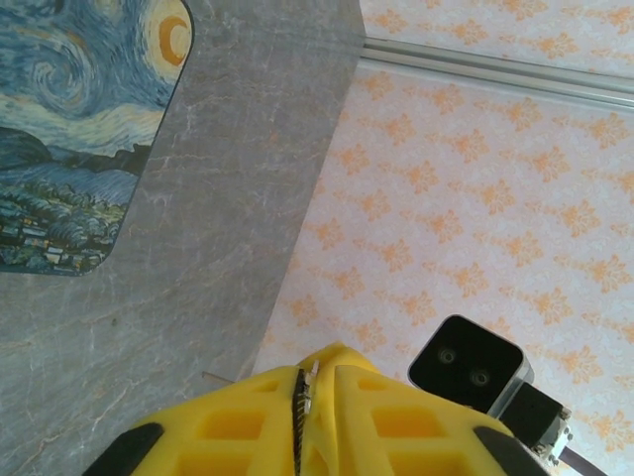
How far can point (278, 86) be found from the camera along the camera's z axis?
42.9cm

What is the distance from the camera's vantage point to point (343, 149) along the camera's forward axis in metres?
0.708

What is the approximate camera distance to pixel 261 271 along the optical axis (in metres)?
0.541

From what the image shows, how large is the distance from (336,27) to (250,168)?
9.89 inches

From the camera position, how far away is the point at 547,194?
2.007 ft

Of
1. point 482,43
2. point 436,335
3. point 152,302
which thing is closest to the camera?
point 436,335

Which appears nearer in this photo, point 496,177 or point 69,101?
point 69,101

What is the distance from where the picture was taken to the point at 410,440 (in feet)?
0.194

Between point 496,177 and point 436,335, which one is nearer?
point 436,335

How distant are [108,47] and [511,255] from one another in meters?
0.623

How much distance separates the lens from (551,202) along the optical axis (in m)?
0.609

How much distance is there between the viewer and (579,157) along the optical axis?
604 millimetres

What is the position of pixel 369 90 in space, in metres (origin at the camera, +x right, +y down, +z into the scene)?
(0.105, -0.269, 0.706)

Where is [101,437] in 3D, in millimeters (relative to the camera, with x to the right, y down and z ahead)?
(-180, 170, 330)

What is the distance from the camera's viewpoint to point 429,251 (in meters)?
0.651

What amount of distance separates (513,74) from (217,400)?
0.711 meters

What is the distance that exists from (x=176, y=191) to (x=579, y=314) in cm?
59.9
